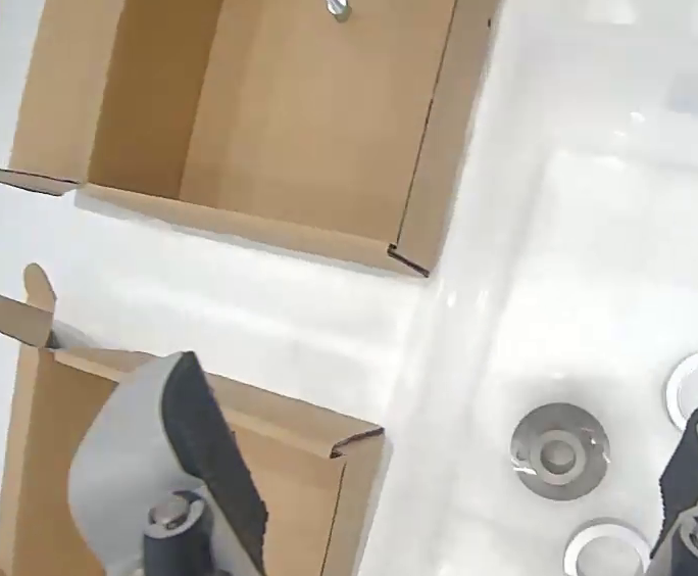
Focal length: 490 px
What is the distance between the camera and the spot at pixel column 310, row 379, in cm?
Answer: 33.7 cm.
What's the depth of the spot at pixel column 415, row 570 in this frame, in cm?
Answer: 28.2 cm.
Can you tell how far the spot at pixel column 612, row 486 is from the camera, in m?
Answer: 0.240 m.
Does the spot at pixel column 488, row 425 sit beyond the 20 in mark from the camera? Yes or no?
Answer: No.
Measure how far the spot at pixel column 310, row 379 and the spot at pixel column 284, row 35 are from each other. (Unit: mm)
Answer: 236 mm.
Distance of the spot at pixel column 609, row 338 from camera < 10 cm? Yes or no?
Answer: No.
